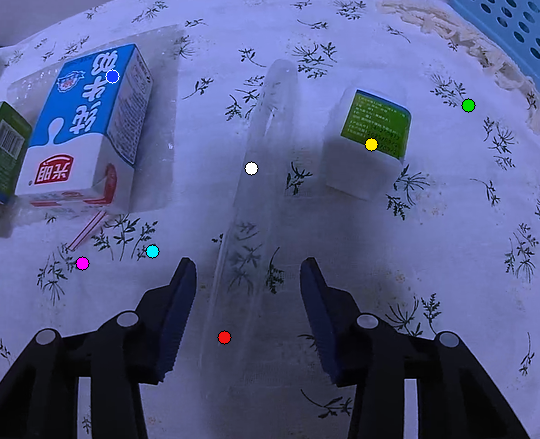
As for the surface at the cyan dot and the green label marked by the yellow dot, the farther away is the surface at the cyan dot.
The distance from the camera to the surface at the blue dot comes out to five inches.
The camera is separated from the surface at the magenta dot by six inches.
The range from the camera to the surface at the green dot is seven inches.
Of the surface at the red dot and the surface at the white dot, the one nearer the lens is the surface at the red dot.
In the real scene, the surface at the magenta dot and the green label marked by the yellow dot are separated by seven inches, point to point.
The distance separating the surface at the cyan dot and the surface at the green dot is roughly ten inches.
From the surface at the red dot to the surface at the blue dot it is six inches.
